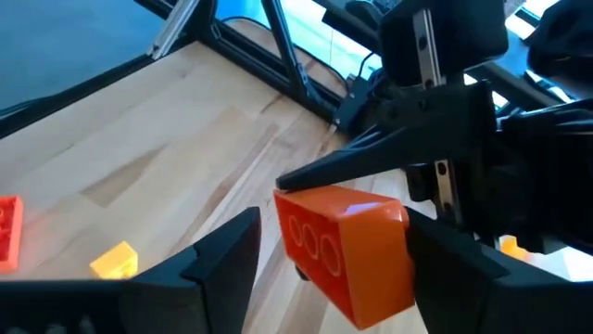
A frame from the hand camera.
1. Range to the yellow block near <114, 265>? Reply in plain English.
The yellow block near <114, 265> lies at roughly 26.2 cm from the camera.
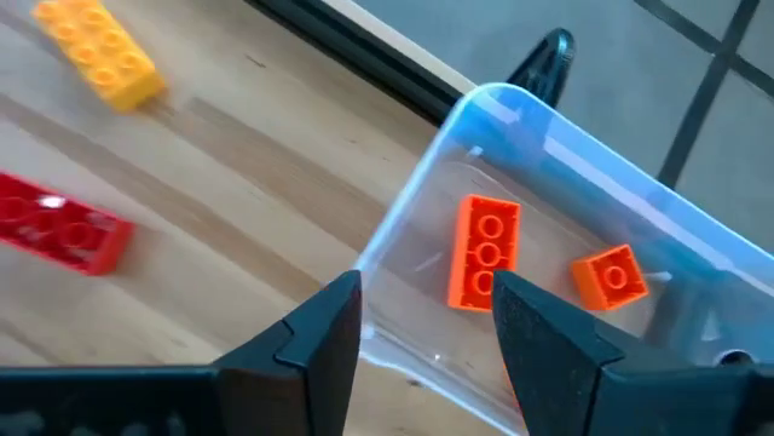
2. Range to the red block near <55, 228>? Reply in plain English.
The red block near <55, 228> lies at roughly 19.5 cm from the camera.
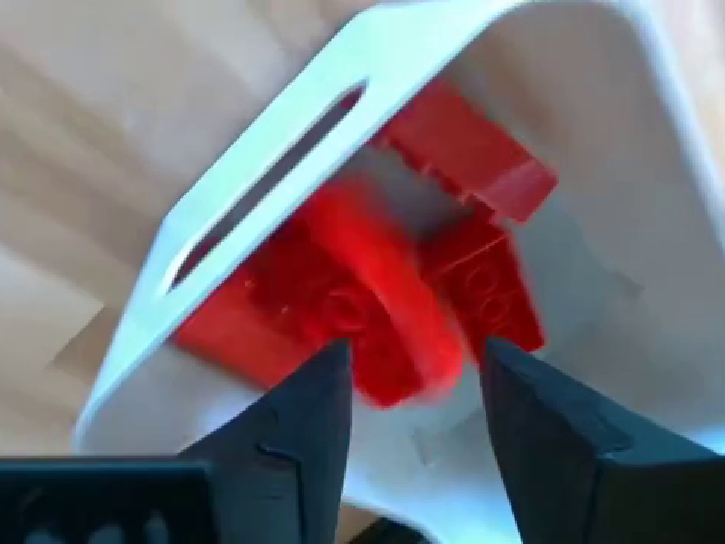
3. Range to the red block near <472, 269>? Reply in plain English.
The red block near <472, 269> lies at roughly 17.3 cm from the camera.
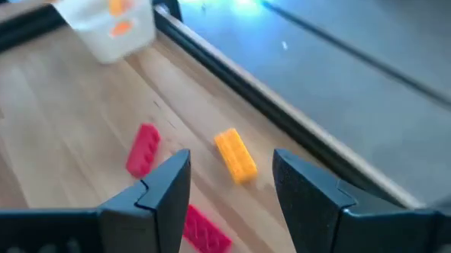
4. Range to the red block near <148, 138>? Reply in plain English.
The red block near <148, 138> lies at roughly 32.1 cm from the camera.
